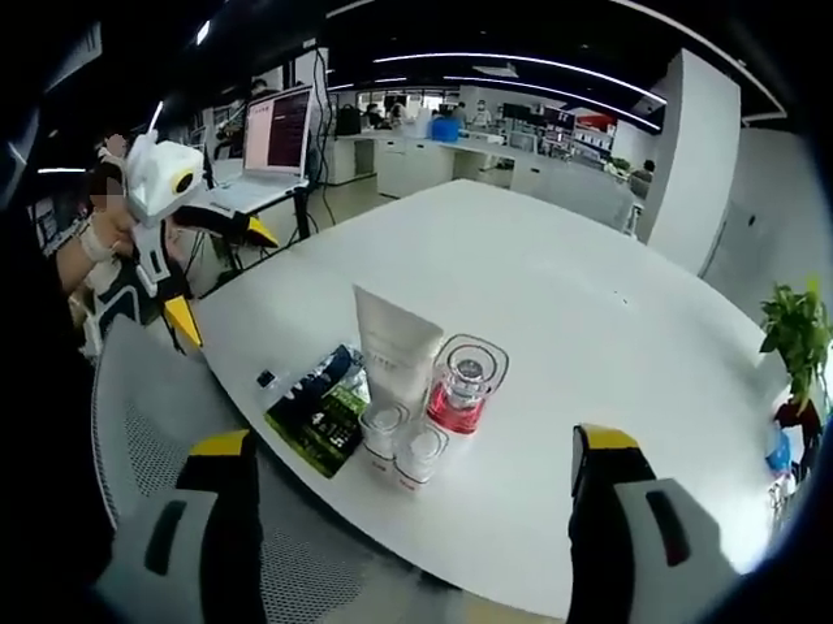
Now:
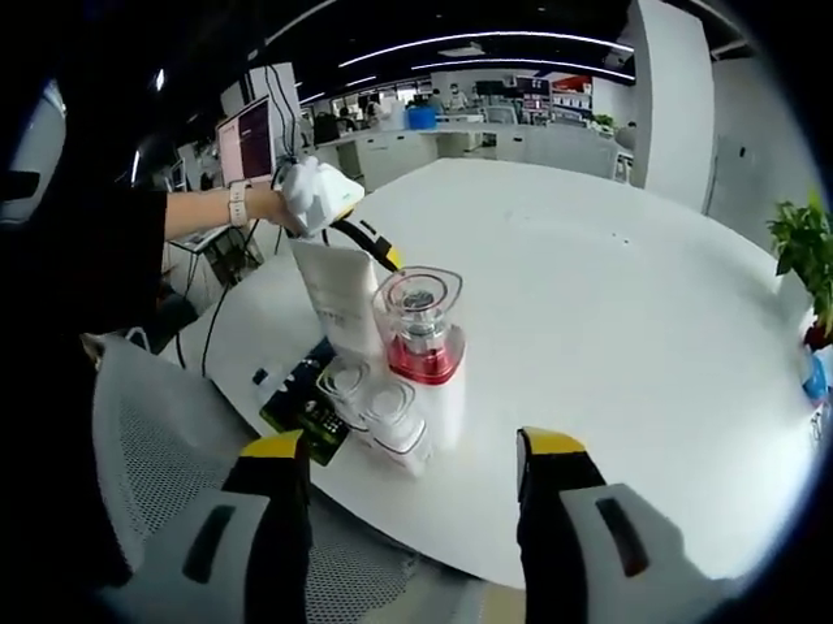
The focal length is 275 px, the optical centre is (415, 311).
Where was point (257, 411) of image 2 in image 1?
[261, 414]
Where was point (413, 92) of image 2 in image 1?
[439, 101]
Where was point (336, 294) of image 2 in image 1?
[395, 347]
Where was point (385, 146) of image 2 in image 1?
[404, 151]
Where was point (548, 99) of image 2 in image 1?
[570, 133]
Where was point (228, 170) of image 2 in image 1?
[252, 150]
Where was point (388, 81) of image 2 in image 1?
[417, 85]
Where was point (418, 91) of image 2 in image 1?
[444, 101]
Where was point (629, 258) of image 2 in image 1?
[626, 316]
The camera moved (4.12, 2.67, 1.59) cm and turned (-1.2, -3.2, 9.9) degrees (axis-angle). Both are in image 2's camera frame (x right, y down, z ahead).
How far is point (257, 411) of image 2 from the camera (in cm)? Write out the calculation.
In image 1: (261, 414)
Lens distortion: too large to triangulate
Depth ≈ 26.5 cm
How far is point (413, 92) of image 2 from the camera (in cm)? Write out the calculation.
In image 1: (439, 101)
Lens distortion: too large to triangulate
Depth ≈ 398.3 cm
